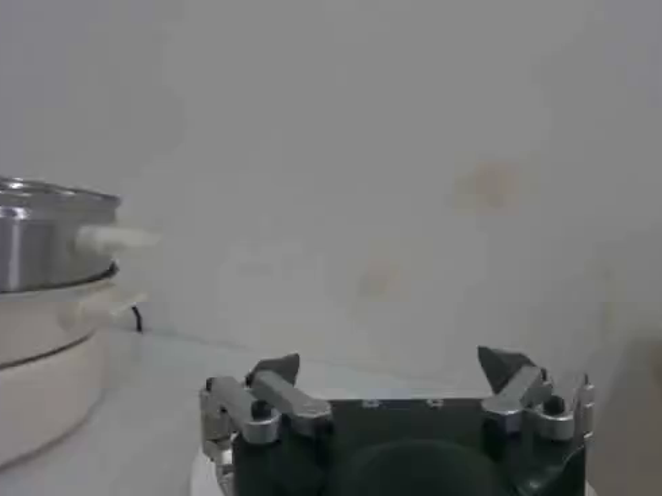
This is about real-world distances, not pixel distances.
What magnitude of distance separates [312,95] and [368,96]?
8.4 centimetres

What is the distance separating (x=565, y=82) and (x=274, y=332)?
22.66 inches

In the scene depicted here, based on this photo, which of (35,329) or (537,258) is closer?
(35,329)

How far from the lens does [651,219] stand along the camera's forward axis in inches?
24.10

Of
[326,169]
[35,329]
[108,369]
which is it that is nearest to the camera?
[35,329]

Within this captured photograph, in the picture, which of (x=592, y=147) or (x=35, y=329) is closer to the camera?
(x=35, y=329)

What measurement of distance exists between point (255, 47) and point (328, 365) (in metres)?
0.491

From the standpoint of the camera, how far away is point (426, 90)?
63.3 centimetres

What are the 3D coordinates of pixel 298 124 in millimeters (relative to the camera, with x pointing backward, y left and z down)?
(-664, 47, -183)

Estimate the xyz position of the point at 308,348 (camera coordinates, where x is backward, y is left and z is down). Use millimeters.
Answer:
(-703, 35, 159)

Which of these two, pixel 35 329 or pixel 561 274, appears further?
pixel 561 274

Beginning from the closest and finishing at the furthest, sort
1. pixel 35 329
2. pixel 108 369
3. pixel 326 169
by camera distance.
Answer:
pixel 35 329 < pixel 108 369 < pixel 326 169

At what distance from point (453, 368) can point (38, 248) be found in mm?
561

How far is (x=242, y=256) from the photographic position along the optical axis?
27.51 inches

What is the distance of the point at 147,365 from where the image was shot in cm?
60.7

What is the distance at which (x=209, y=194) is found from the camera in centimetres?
70.2

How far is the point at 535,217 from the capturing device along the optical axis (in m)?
0.634

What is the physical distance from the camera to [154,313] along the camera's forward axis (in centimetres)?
72.8

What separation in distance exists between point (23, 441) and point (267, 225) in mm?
397

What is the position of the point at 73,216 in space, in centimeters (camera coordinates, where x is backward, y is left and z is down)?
(-37.9, 21.0, -2.6)

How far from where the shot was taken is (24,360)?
0.370 metres

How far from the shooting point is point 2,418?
0.358 metres

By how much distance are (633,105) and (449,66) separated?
27.3 cm
